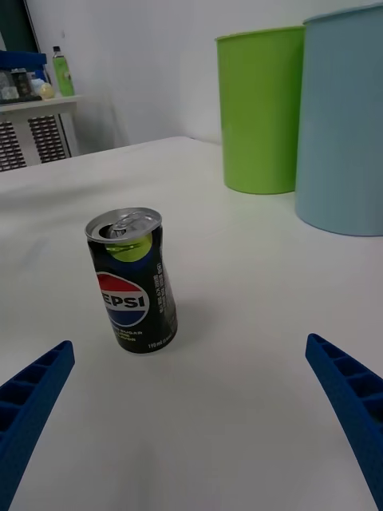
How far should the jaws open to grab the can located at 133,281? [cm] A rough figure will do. Something like 5 cm.
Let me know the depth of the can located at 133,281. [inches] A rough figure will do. The depth is 8 in.
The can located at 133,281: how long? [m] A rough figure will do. It's 0.11 m long.
